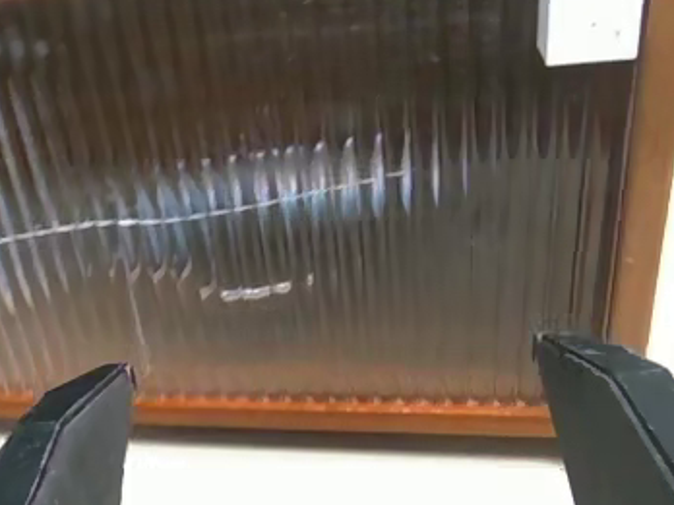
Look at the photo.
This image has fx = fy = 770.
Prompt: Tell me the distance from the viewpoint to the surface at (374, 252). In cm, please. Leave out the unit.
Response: 22.6

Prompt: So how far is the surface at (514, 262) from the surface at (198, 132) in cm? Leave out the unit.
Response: 9.7

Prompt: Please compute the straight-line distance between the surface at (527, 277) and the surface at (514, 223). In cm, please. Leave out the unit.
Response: 1.7

